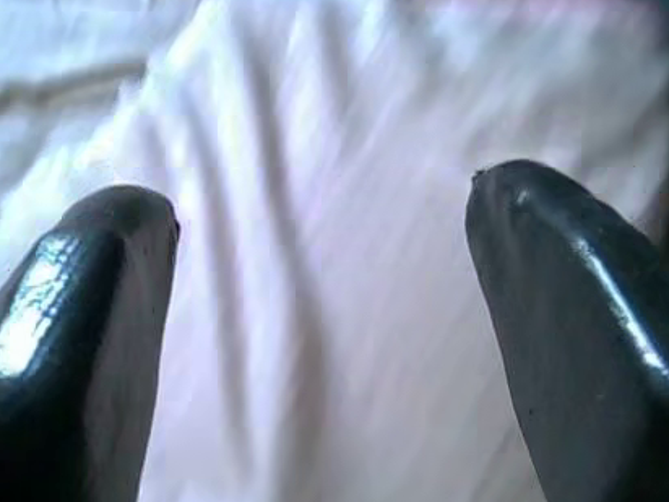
Is pixel (388, 439) located more distant from the camera compared to pixel (13, 294)? Reply YES or NO.

YES

Which of pixel (418, 111) or pixel (343, 314) is the shorter distance from the camera?

pixel (343, 314)

camera to pixel (448, 398) distance pls
I need it in centimeters. Roughly is fine.

25

How far away from the viewer does pixel (497, 460) sit? I need it in centimeters. Roughly is fine.

23

